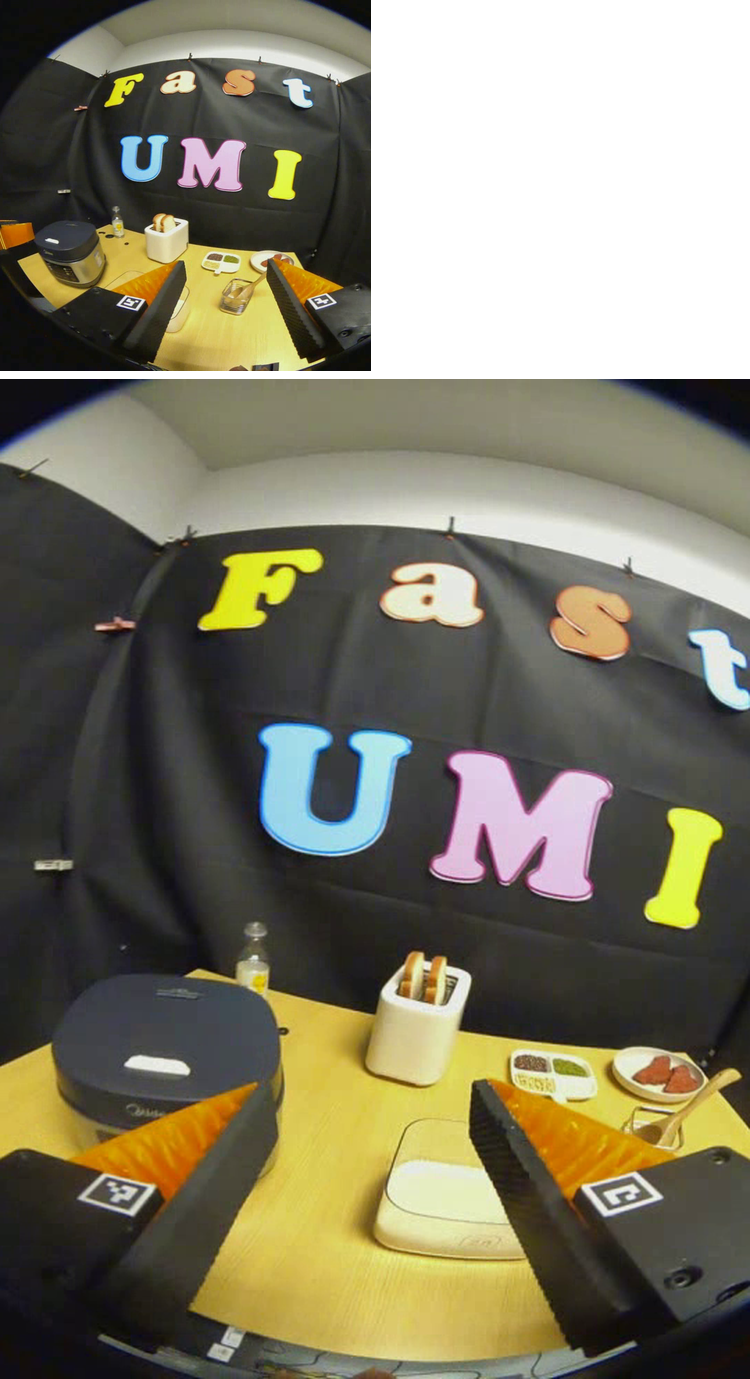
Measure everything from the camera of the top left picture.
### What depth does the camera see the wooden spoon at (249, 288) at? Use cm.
32.5 centimeters

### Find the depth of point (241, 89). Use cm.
77.8 centimeters

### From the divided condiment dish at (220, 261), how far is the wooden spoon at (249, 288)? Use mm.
295 millimeters

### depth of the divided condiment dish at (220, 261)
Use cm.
61.3 centimeters

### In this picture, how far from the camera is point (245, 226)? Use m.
0.834 meters

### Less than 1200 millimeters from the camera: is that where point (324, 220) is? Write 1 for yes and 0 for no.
1

